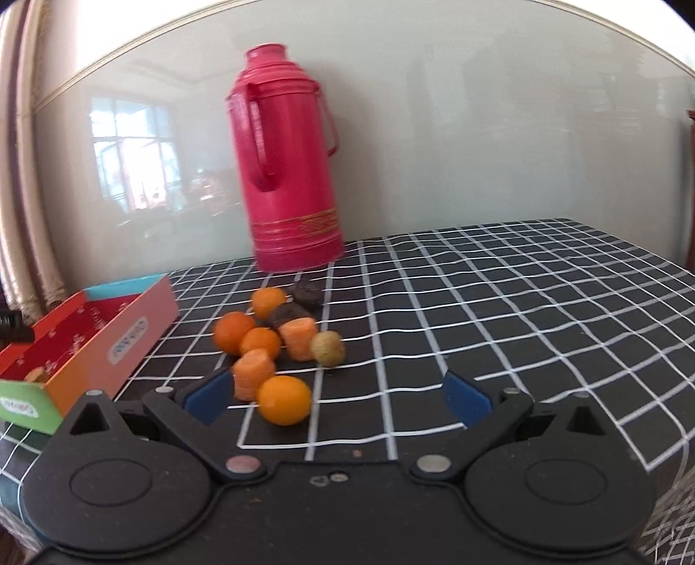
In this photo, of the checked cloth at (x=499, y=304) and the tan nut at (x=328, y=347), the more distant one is the checked cloth.
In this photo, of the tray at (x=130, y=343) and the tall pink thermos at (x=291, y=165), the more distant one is the tall pink thermos.
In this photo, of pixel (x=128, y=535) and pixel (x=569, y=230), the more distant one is pixel (x=569, y=230).
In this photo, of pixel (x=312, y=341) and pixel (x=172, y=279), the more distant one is pixel (x=172, y=279).
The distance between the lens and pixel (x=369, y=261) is 45.0 centimetres.
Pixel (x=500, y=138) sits 51.4 centimetres from the camera.
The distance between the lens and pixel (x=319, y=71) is 47.8 centimetres.
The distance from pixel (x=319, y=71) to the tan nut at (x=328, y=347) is 50.1 centimetres.
